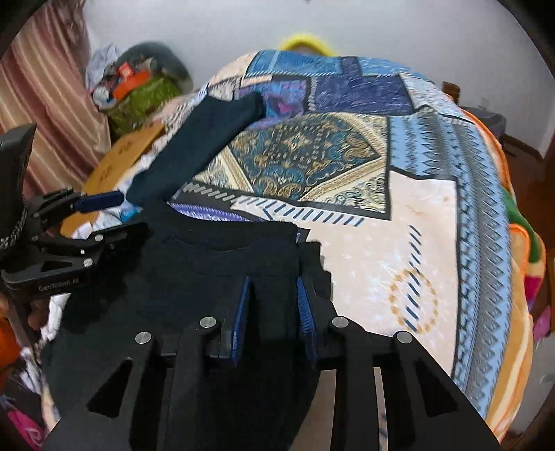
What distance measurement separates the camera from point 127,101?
39.61 inches

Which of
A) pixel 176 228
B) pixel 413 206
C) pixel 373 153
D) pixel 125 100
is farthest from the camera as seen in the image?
pixel 125 100

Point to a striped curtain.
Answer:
(49, 87)

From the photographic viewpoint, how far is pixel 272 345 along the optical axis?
0.102m

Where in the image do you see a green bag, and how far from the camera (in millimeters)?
(146,94), 1057 millimeters

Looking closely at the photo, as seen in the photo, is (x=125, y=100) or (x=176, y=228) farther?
(x=125, y=100)

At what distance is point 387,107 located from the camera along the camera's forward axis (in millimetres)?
277

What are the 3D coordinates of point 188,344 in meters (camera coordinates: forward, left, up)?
(0.064, 0.029, -0.040)

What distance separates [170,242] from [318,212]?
139 mm

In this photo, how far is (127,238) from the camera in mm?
144

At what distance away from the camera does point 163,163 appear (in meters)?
0.390

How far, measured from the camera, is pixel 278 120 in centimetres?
31.9

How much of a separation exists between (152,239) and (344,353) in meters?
0.165

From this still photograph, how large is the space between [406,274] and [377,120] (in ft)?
0.724

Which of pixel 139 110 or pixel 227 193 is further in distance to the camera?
pixel 139 110

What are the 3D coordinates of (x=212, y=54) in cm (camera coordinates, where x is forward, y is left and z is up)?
(105.5, 41.0, 120.5)

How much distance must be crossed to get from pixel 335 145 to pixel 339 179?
0.054 meters

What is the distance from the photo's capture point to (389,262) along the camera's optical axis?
0.515 feet

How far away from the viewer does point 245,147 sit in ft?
0.930
